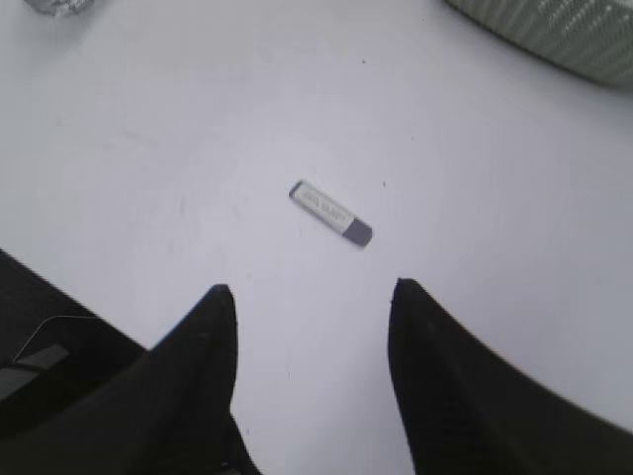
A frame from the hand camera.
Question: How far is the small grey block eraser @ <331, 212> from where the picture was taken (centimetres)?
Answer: 33 centimetres.

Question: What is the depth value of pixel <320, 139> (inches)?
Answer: 14 inches.

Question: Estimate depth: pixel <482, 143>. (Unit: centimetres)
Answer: 35 centimetres.

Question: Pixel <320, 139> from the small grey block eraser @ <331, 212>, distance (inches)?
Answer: 2 inches.

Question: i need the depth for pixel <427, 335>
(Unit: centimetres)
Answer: 9 centimetres.

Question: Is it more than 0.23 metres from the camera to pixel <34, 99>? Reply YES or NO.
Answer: YES.

